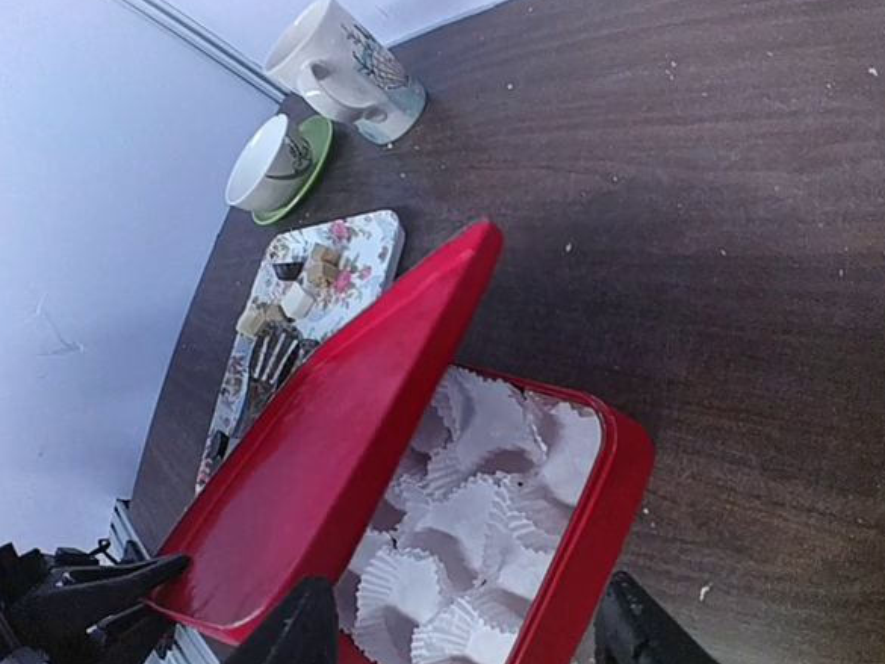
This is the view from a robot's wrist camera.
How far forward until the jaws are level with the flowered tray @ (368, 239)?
36.6cm
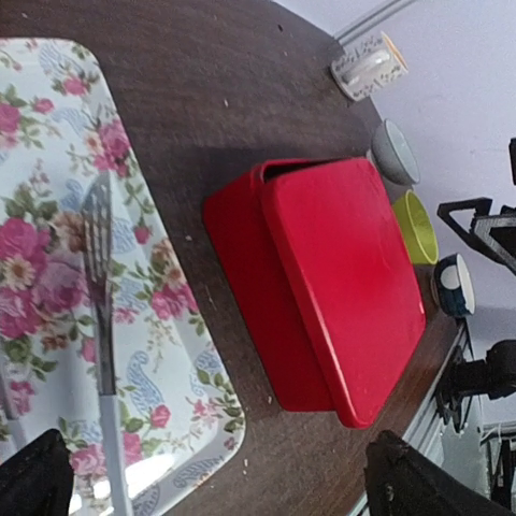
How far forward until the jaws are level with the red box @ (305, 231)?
14.5cm
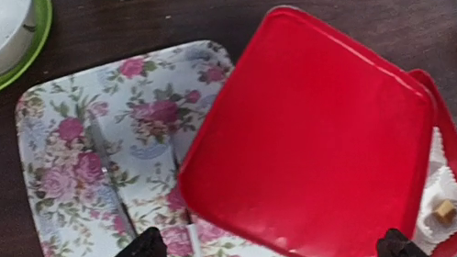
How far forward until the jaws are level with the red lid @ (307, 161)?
11.2cm
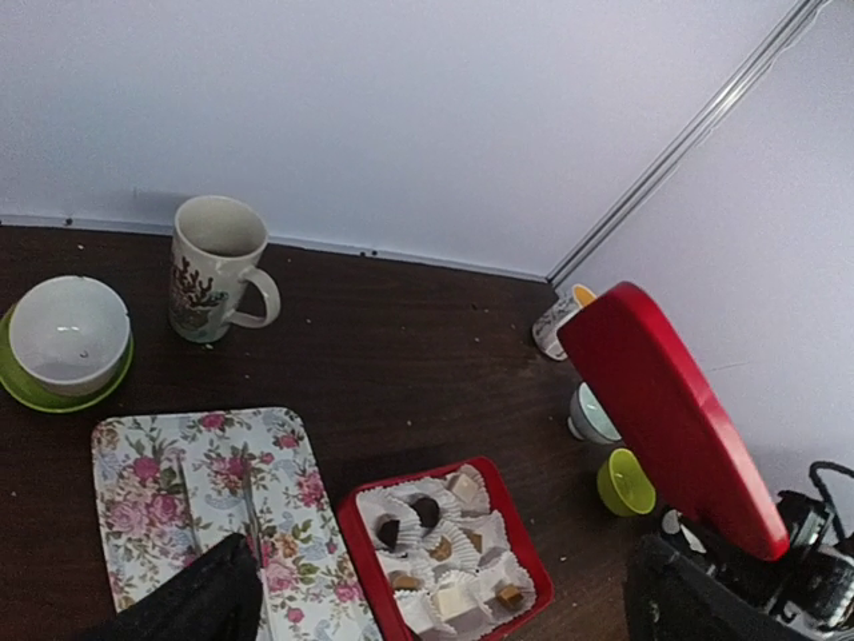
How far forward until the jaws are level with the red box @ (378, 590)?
15.4cm
